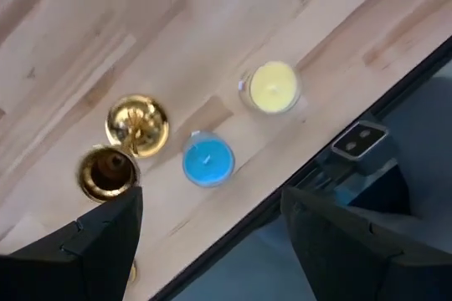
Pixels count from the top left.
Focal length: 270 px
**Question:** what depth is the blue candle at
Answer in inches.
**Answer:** approximately 10.7 in

